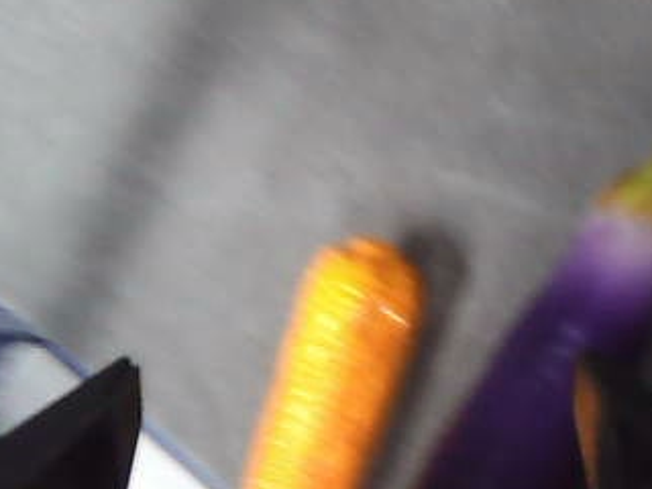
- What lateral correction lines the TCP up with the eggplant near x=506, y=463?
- 4.3 cm to the right.
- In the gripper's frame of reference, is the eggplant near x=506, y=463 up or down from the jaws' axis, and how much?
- 10.6 cm down.
